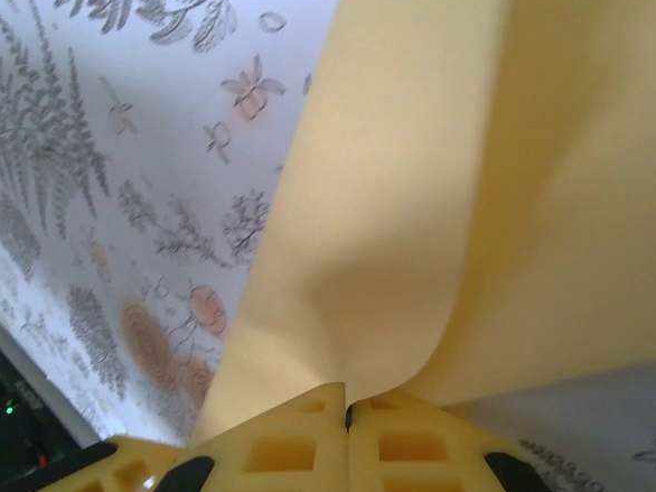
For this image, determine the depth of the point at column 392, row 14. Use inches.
~2.5 in.

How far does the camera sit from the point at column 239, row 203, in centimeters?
~11.0 cm.

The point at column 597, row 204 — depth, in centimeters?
~5.4 cm.

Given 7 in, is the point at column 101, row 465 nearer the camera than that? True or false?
True.

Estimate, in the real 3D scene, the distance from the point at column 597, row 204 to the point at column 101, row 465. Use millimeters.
~157 mm.

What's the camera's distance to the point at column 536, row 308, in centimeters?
~6.3 cm.

